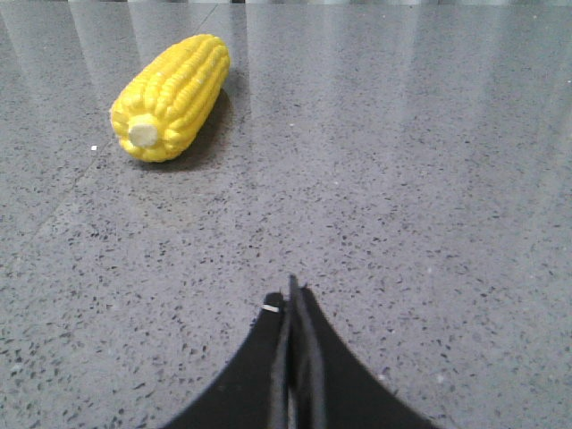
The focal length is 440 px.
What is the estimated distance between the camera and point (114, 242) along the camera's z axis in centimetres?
21.1

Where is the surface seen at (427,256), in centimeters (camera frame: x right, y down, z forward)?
(6.6, 2.4, 20.2)

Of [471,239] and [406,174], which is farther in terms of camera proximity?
[406,174]

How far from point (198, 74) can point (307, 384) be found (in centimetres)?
24.4

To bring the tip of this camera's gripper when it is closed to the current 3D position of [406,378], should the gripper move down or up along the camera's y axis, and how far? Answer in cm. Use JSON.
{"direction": "down", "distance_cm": 2.8}

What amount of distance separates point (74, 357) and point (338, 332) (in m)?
0.097

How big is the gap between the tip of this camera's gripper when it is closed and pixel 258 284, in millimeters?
73

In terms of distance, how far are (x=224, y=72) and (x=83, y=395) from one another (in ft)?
0.847

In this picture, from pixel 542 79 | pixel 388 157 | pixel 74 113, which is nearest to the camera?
pixel 388 157

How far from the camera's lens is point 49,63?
0.425 m

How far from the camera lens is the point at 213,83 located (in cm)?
29.7

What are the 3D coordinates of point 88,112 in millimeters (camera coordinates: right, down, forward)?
(-146, -69, 333)

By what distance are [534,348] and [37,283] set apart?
0.653 feet

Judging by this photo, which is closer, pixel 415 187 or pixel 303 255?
pixel 303 255

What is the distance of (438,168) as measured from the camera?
265 mm

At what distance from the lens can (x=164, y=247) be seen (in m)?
0.208

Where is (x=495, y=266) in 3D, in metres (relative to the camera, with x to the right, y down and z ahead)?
(0.094, 0.028, 0.197)

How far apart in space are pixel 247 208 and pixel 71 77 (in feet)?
0.857

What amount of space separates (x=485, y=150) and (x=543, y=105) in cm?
9.9

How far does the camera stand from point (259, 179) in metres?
0.256

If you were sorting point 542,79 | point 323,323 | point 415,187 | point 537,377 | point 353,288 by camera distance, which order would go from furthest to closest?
point 542,79, point 415,187, point 353,288, point 537,377, point 323,323

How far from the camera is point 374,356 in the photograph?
160 mm

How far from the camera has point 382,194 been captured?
24.3cm

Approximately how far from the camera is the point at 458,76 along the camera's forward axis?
0.394 m

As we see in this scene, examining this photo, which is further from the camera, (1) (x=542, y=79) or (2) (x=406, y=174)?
(1) (x=542, y=79)

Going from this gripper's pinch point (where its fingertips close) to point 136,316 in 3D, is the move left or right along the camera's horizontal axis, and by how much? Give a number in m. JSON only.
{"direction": "left", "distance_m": 0.061}

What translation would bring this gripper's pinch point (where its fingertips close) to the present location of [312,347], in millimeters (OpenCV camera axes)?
(3, -5, -32)
